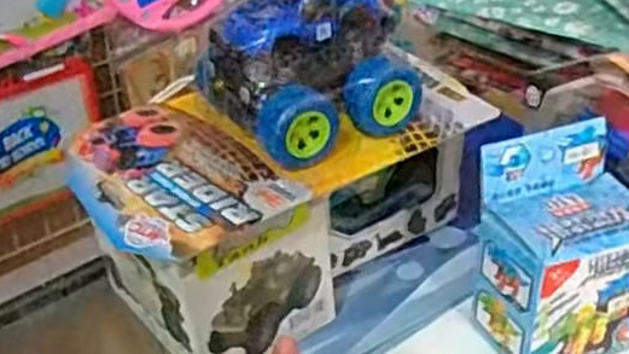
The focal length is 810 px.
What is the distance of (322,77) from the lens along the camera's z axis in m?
0.402

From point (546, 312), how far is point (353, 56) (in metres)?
0.154

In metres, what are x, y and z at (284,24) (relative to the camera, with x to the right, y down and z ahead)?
(-0.014, -0.073, 0.387)

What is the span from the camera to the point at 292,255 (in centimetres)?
40.2

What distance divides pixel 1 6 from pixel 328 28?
926 mm

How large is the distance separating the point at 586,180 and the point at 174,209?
0.682 feet

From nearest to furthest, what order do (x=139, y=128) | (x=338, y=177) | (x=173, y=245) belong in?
(x=173, y=245)
(x=338, y=177)
(x=139, y=128)

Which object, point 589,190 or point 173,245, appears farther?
point 589,190

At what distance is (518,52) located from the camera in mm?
619

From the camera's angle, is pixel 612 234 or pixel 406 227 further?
pixel 406 227

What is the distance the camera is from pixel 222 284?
38.0cm

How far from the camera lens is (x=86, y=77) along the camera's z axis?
1.326 m

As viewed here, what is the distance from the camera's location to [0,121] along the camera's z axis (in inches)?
49.66

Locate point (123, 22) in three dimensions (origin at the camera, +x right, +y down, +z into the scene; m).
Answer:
(-0.309, -0.251, 1.304)

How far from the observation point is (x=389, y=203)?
483mm

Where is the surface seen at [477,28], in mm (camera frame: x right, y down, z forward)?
(132, -120, 664)

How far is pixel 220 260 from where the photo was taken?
0.373 meters

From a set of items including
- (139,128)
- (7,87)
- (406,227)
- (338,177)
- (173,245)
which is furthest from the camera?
(7,87)

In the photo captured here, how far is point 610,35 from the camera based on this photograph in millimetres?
543

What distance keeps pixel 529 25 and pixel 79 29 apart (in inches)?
34.88

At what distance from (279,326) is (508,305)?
0.380ft

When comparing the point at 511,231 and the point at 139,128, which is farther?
the point at 139,128

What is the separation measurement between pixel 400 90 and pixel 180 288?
0.488ft
